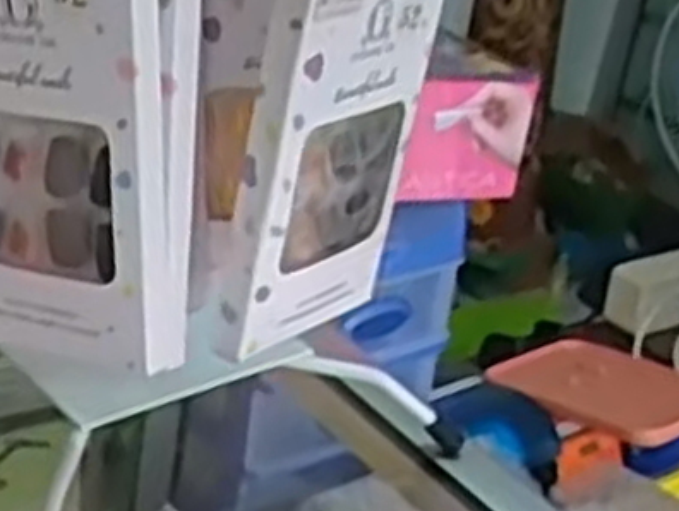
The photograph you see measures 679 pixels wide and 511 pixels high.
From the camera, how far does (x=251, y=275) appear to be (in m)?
0.380

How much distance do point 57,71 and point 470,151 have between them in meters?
0.375

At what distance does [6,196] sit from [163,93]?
6.0cm

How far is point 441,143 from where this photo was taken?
685mm

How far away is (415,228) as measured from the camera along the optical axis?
714 millimetres

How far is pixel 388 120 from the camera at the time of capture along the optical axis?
0.411 meters

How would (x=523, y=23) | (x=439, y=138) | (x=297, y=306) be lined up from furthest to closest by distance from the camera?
(x=523, y=23)
(x=439, y=138)
(x=297, y=306)

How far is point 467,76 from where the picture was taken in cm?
68.3

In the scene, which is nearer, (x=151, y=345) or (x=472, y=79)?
(x=151, y=345)

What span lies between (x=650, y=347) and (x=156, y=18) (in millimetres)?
860

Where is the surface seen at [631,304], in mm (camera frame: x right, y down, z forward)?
(247, 41, 1163)

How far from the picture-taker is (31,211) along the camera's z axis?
376 millimetres

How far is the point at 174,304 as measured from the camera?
0.377 meters

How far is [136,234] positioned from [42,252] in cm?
3.6

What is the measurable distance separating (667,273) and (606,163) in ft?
5.951

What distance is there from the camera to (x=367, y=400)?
54.1 centimetres

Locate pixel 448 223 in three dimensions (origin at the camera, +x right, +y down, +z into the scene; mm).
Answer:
(57, -17, 718)

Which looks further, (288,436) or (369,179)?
(288,436)

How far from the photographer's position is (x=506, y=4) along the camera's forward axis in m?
2.591

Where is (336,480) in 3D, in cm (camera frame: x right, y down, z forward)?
(-0.2, 11.4, 68.2)

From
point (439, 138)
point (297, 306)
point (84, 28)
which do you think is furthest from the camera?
point (439, 138)

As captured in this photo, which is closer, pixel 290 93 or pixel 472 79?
pixel 290 93

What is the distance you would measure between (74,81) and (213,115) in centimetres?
6.6
